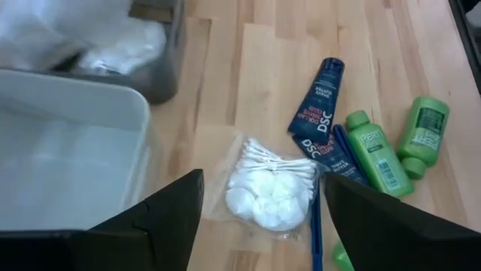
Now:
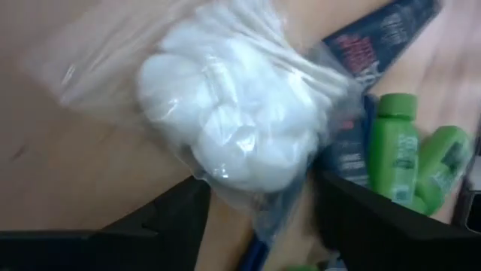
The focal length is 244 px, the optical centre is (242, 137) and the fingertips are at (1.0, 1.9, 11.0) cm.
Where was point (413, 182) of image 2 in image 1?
[392, 153]
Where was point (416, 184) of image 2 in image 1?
[398, 152]
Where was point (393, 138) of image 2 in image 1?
[360, 138]
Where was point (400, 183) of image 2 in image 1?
[379, 159]
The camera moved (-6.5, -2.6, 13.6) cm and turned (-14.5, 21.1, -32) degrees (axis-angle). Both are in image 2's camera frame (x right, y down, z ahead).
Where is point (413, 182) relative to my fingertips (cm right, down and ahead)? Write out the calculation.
Match in image 1: (392, 153)
Lens distortion: small
Without the rotation = (392, 153) rotated by (14.5, -21.1, 32) degrees = (279, 139)
Disparity in x = 279 - 413 = -134 px
Pixels from centre = 279 - 242 = 37 px
Depth = (focal length * move right - pixels from centre * move ahead) / disparity = (244 * (-6.5) - 37 * 13.6) / (-134) = (-1586 - 503.2) / (-134) = -2089.2 / (-134) = 15.6 cm
Right of the camera: about 11.1 cm
Down from the camera: about 2.9 cm
Offset = (right, down, depth) - fingertips = (11.1, 2.9, 15.6) - (1.0, 1.9, 11.0) = (10.1, 1.0, 4.6) cm
Between the fingers? no
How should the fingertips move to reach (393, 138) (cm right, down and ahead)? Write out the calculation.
Match in image 1: (360, 138)
Lens distortion: small
Without the rotation = (360, 138) rotated by (14.5, -21.1, 32) degrees = (266, 115)
Disparity in x = 266 - 393 = -127 px
Pixels from centre = 266 - 242 = 24 px
Depth = (focal length * move right - pixels from centre * move ahead) / disparity = (244 * (-6.5) - 24 * 13.6) / (-127) = (-1586 - 326.4) / (-127) = -1912.4 / (-127) = 15.1 cm
Right of the camera = (x - centre x) * depth / focal length = (393 - 242) * 15.1 / 244 = 9.3 cm
Down from the camera = (y - centre y) * depth / focal length = (138 - 137) * 15.1 / 244 = 0.1 cm
Offset = (right, down, depth) - fingertips = (9.3, 0.1, 15.1) - (1.0, 1.9, 11.0) = (8.3, -1.8, 4.1) cm
Between the fingers? no
